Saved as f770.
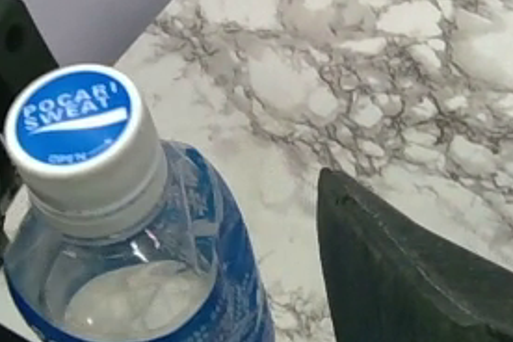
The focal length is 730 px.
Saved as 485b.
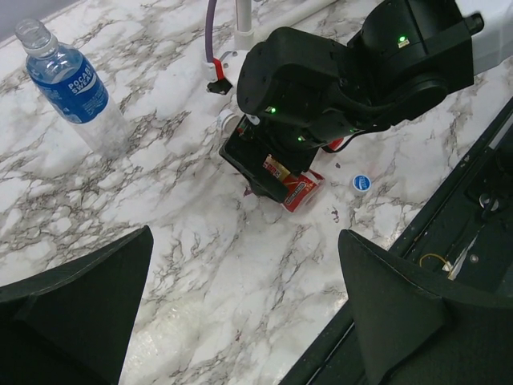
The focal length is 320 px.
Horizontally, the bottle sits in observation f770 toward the left.
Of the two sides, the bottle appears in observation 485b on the left.
